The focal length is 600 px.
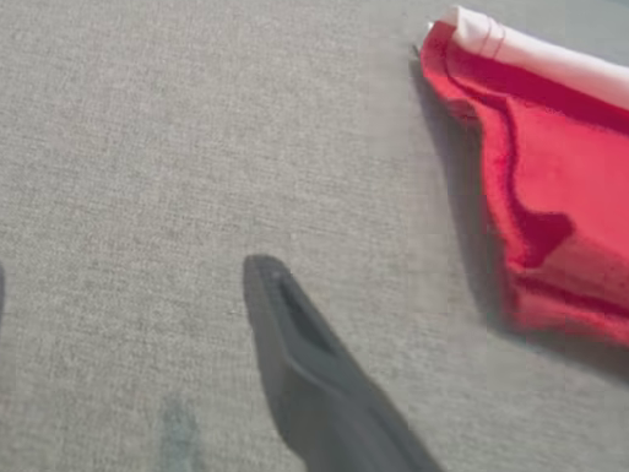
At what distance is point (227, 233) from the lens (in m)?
0.170

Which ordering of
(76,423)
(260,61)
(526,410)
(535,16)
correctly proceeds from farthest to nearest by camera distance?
(535,16), (260,61), (526,410), (76,423)

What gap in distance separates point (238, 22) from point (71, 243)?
0.438 feet

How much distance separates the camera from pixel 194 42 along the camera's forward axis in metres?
0.226

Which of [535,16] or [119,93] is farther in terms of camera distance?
[535,16]

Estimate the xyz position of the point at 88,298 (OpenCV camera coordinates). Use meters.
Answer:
(-0.055, 0.016, 0.143)

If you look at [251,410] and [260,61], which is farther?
[260,61]

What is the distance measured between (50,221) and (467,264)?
0.119 m

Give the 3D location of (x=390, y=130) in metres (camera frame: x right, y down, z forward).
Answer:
(0.025, -0.037, 0.226)

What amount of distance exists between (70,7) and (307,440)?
200 millimetres

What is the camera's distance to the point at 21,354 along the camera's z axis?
0.129 meters

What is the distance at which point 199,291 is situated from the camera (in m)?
0.156

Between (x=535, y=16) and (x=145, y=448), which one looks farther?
(x=535, y=16)

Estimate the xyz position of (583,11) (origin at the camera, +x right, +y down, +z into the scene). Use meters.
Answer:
(0.143, -0.124, 0.377)

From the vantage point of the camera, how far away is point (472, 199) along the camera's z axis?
21.5 cm

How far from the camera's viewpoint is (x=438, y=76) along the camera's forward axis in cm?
24.6

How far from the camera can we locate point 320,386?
81 millimetres

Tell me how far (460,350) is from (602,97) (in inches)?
4.92

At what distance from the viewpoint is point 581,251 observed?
0.180m

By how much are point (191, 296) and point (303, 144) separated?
0.073 m

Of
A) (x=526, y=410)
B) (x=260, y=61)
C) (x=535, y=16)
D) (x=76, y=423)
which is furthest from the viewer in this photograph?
(x=535, y=16)

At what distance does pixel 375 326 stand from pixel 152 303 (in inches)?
2.29

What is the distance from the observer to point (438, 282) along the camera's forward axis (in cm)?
18.6
